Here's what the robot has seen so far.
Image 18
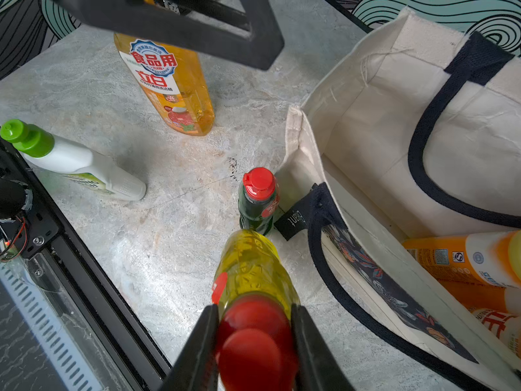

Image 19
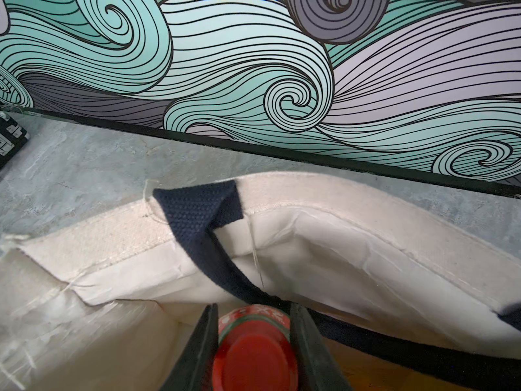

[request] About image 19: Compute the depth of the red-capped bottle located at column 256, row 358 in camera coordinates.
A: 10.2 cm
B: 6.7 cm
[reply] B
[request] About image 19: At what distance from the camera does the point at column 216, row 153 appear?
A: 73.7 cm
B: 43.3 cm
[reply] B
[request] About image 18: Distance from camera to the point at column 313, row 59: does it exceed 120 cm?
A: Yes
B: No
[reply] B
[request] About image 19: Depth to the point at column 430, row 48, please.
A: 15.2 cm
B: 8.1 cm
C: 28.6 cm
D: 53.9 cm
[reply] C
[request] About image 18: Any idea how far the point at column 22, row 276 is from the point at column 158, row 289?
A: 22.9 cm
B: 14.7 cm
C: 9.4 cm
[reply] A
